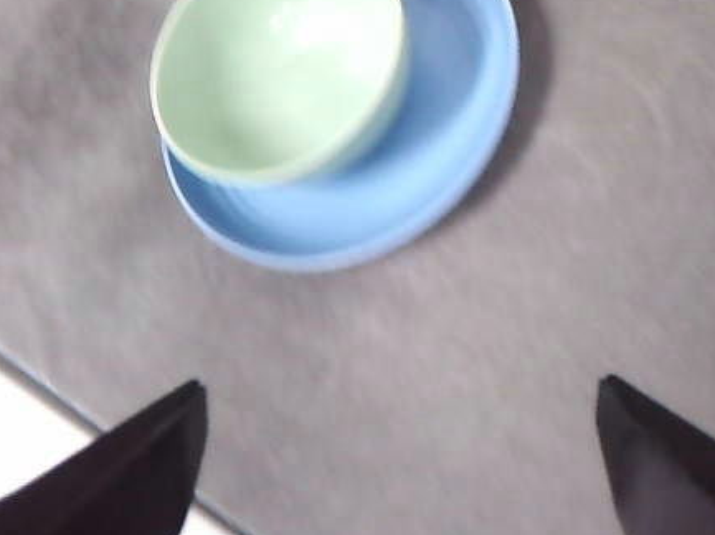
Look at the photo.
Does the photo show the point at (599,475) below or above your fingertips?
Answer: Below.
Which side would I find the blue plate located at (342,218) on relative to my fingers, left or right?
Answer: Left.
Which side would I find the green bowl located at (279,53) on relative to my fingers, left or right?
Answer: Left.
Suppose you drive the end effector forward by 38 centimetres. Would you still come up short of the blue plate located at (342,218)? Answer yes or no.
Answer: No.
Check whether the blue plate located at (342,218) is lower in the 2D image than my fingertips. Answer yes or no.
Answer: No.
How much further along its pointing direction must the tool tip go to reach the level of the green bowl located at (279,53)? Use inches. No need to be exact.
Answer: 12 inches.
